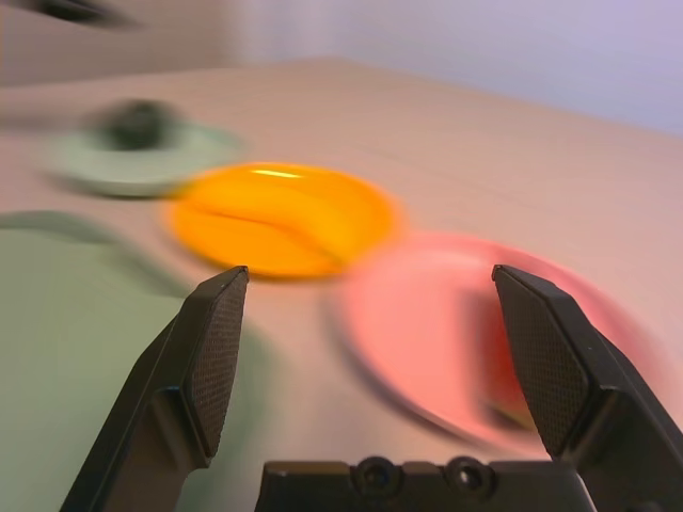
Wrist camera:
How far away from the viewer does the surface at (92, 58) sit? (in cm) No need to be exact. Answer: 88 centimeters or so.
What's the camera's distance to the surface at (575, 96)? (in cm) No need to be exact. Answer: The camera is 82 centimeters from the surface at (575, 96).
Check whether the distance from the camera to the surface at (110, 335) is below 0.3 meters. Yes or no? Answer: yes
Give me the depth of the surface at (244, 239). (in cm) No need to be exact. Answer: Roughly 36 centimeters.
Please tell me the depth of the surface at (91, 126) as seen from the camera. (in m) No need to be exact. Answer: Around 0.55 meters.
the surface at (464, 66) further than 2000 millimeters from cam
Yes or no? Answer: no
